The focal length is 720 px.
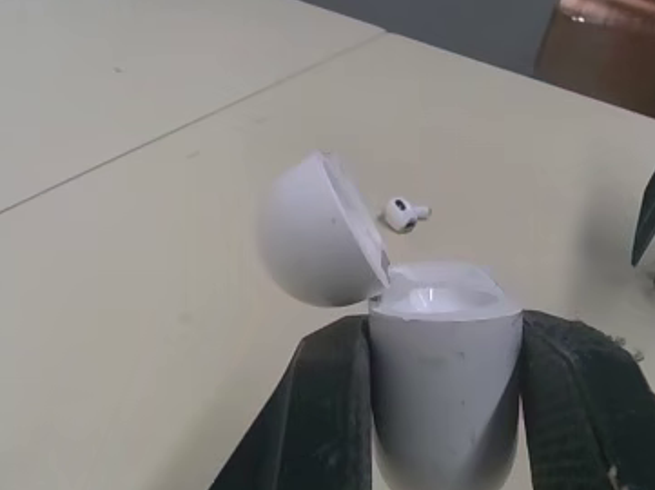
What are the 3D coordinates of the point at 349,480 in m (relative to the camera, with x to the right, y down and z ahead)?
(0.002, 0.021, 0.064)

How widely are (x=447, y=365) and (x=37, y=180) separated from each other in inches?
11.04

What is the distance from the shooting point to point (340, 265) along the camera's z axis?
90 mm

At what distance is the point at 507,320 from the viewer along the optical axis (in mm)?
85

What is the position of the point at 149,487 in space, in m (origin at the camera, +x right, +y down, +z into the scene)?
(-0.048, 0.066, 0.195)

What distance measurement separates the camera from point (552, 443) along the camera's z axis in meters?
0.07

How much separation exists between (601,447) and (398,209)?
0.953 feet

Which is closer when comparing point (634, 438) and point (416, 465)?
point (634, 438)

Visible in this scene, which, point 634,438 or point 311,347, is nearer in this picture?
point 634,438

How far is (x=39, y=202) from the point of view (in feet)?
1.01

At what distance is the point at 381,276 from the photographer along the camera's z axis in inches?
3.56

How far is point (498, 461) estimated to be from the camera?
0.09m

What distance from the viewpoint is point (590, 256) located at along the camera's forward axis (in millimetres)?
368

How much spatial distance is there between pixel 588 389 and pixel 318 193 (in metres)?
0.04

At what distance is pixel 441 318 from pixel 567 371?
0.054 feet

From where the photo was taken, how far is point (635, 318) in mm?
325

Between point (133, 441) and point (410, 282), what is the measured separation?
14.6 cm

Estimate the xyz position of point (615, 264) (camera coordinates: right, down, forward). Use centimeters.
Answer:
(15.2, 1.0, 36.5)

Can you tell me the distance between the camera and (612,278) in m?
0.35
